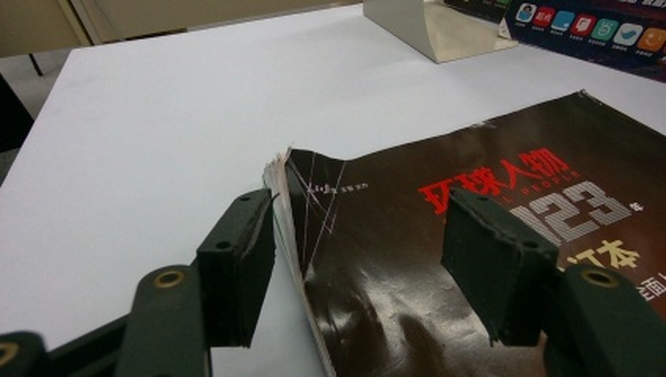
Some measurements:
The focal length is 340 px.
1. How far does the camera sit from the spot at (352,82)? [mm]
The distance between the lens and the spot at (352,82) is 251mm.
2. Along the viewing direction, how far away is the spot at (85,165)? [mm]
Relative to the camera, the spot at (85,165) sits at a depth of 196mm.
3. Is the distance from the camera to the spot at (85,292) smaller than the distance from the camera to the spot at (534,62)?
Yes
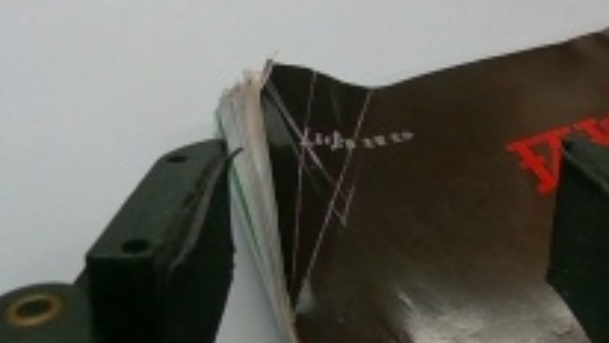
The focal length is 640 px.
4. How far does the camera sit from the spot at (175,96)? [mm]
The distance between the lens and the spot at (175,96) is 188mm.
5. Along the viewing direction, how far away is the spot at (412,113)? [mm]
Relative to the camera, the spot at (412,113) sits at a depth of 168mm.
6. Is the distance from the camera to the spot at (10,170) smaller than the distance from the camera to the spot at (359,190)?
No
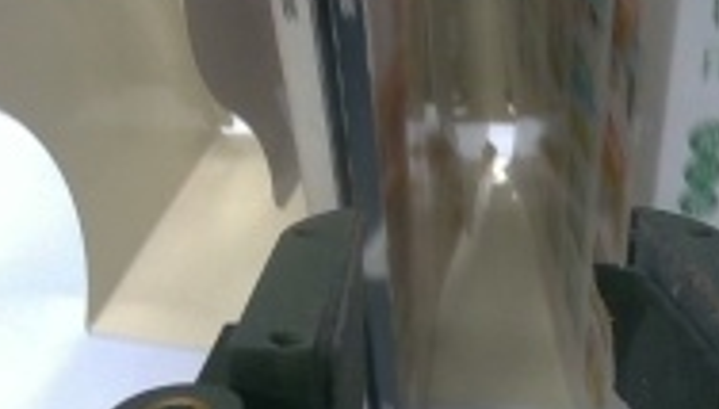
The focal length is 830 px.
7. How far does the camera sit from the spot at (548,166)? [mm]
The distance between the lens and the spot at (548,166) is 275mm.
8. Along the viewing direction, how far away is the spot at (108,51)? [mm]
Relative to the camera, the spot at (108,51) sits at a depth of 345mm.
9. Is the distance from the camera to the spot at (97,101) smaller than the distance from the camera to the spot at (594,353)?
No
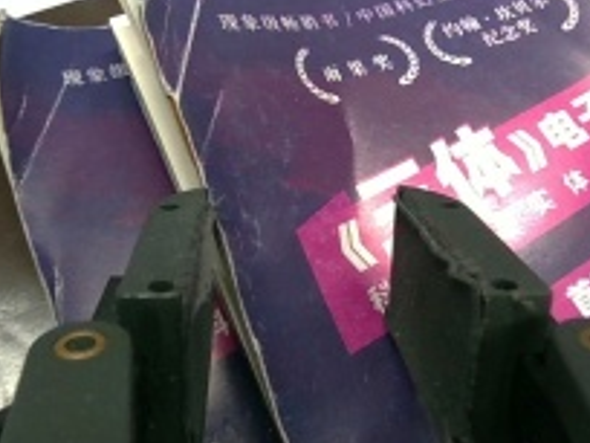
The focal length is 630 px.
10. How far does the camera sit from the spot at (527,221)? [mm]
The distance between the lens and the spot at (527,221) is 112mm.
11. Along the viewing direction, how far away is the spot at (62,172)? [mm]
Relative to the camera, the spot at (62,172) sits at a depth of 103mm.
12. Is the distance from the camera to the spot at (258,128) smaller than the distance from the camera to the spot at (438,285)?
No
